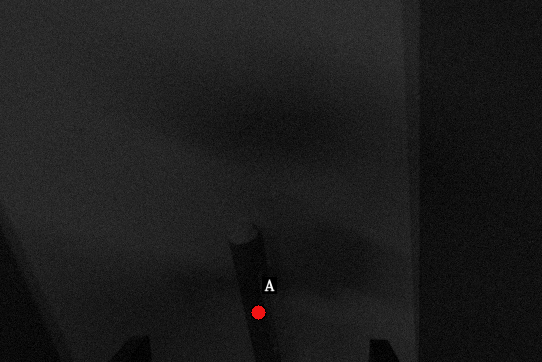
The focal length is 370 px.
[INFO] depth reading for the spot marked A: 0.20 m
